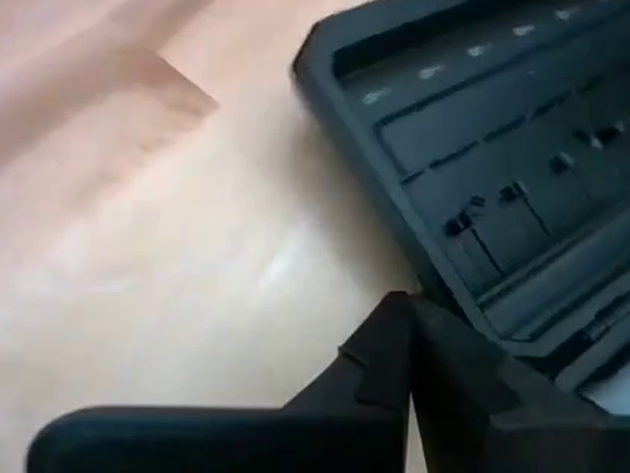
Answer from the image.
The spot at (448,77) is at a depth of 122 millimetres.
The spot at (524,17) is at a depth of 131 millimetres.
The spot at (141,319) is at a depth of 110 millimetres.
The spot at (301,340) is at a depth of 111 millimetres.
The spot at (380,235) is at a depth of 123 millimetres.
